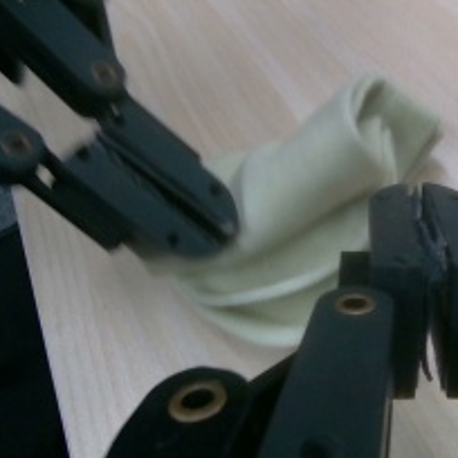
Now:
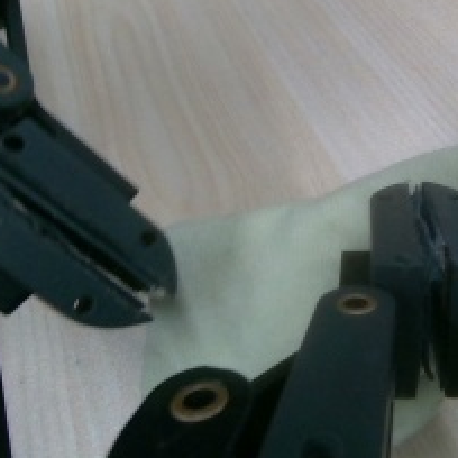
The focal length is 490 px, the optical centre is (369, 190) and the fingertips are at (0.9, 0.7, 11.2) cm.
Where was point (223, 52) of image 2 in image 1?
[216, 59]
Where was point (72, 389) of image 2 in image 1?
[103, 332]
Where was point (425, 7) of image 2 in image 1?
[384, 12]
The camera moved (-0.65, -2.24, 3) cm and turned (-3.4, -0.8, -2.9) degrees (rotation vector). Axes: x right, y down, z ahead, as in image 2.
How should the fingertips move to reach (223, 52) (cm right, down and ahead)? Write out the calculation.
Same point in image 1: (216, 59)
Lens distortion: small
Corrected for the turn = (216, 59) rotated by (3.4, 0.8, 2.9) degrees = (228, 20)
Disparity in y = 20 - 52 = -32 px
Pixels from centre = 20 - 190 = -170 px
Depth = (focal length × move down - pixels from centre × move ahead) / disparity = (490 × (-2.24) - (-170) × 3) / (-32) = (-1097.6 - (-510)) / (-32) = -587.6 / (-32) = 18.4 cm
Right of the camera = (x - centre x) × depth / focal length = (223 - 369) × 18.4 / 490 = -5.5 cm
Down from the camera = (y - centre y) × depth / focal length = (52 - 190) × 18.4 / 490 = -5.2 cm
From the fingertips = (right, down, depth) - fingertips = (-5.5, -5.2, 18.4) - (0.9, 0.7, 11.2) = (-6.4, -5.9, 7.2) cm
If I closed now, would that point be between the fingertips? no
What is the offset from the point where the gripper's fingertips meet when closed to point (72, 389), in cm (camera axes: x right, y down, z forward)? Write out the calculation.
Same point in image 1: (103, 332)
Lens distortion: small
Corrected for the turn = (103, 332) rotated by (3.4, 0.8, 2.9) degrees = (110, 287)
Disparity in y = 287 - 389 = -102 px
Pixels from centre = 287 - 190 = 97 px
Depth = (focal length × move down - pixels from centre × move ahead) / disparity = (490 × (-2.24) - 97 × 3) / (-102) = (-1097.6 - 291) / (-102) = -1388.6 / (-102) = 13.6 cm
Right of the camera = (x - centre x) × depth / focal length = (72 - 369) × 13.6 / 490 = -8.2 cm
Down from the camera = (y - centre y) × depth / focal length = (389 - 190) × 13.6 / 490 = 5.5 cm
From the fingertips = (right, down, depth) - fingertips = (-8.2, 5.5, 13.6) - (0.9, 0.7, 11.2) = (-9.1, 4.8, 2.4) cm
If I closed now, would that point be between the fingertips? no
